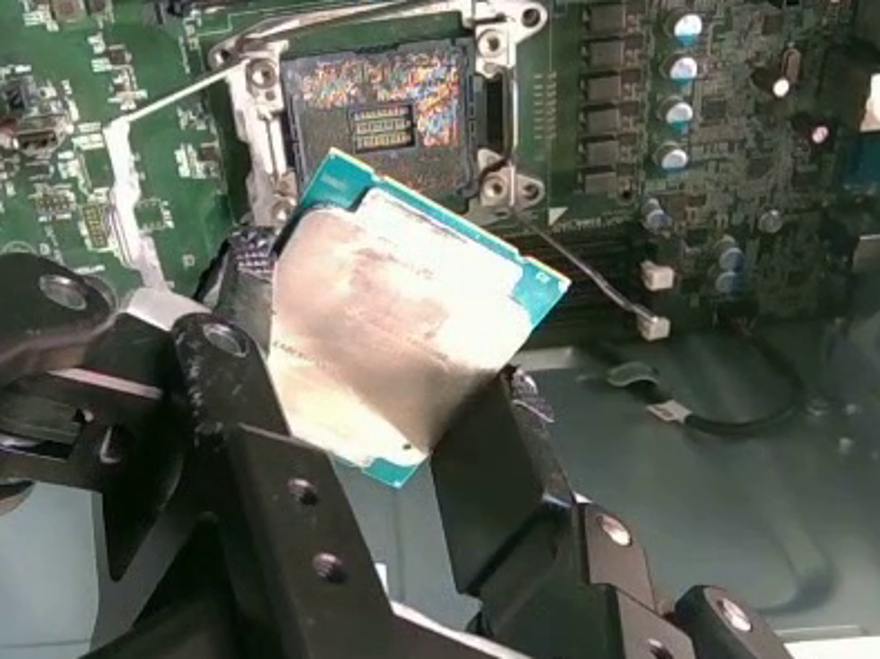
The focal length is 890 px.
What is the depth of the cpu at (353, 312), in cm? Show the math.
True span ≈ 3.9 cm
Endpoints: (273, 267), (478, 382)
Span in pixels = sqrt((478 - 273)^2 + (382 - 267)^2) = 235 px
Depth = focal length * true span / span in pixels = 890 * 3.9 / 235 = 14.8 cm
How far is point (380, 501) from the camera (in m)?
0.28
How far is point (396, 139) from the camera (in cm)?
28.5
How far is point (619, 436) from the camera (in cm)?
29.4
